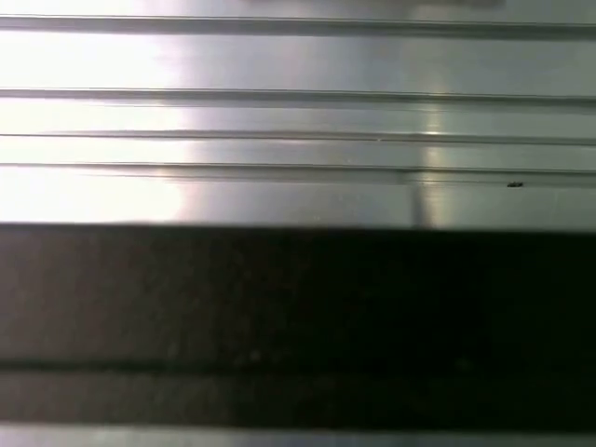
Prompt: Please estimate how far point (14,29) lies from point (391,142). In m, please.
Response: ~0.213 m

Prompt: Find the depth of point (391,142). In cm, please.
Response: I'd estimate 20.1 cm.

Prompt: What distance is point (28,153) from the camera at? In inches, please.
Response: Depth: 7.8 in.

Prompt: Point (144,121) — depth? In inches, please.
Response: 7.8 in from the camera.

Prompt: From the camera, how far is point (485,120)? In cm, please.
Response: About 20.0 cm from the camera.

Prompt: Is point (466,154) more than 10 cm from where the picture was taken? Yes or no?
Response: yes

